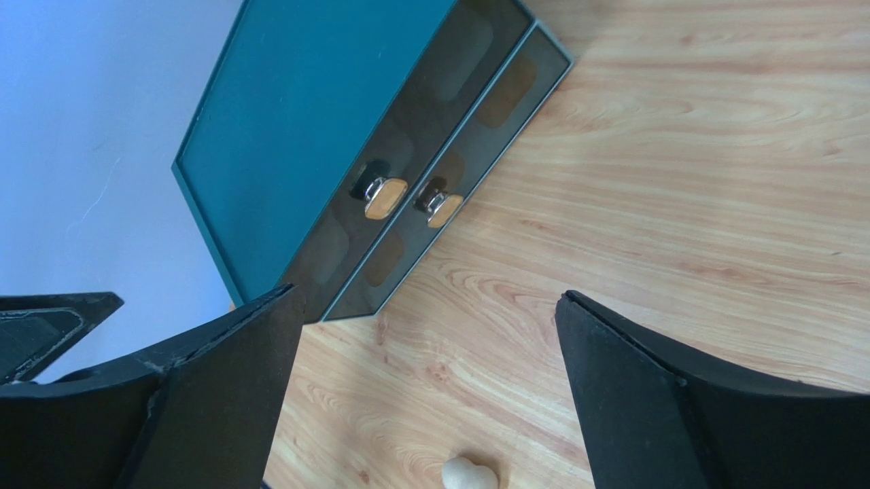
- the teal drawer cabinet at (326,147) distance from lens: 0.326 meters.
